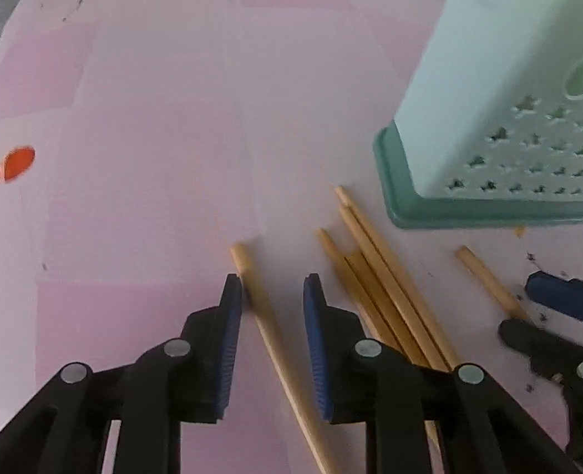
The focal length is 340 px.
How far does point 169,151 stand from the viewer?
5.78 inches

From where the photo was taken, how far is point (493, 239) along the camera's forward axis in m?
0.155

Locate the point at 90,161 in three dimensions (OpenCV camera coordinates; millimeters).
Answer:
(-95, -34, 138)

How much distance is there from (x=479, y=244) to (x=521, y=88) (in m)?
0.095

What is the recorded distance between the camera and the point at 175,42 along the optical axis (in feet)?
0.583

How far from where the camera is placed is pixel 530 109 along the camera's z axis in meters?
0.082

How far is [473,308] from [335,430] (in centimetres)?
8.1

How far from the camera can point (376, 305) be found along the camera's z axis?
132 millimetres

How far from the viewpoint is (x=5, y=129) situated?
13.8 cm

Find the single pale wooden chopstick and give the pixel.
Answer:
[299, 382]

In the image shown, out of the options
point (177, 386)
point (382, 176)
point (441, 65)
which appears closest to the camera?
point (177, 386)

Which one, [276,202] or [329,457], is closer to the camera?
[329,457]

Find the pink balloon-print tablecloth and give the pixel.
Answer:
(138,115)

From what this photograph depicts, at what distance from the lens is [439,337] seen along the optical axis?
12.7cm

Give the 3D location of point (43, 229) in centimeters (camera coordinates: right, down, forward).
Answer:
(-10.9, 0.0, 12.2)

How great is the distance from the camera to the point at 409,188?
0.137m

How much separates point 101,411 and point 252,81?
16.8 cm

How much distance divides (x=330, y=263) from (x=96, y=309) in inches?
3.76

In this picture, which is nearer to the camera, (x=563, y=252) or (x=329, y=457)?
(x=329, y=457)
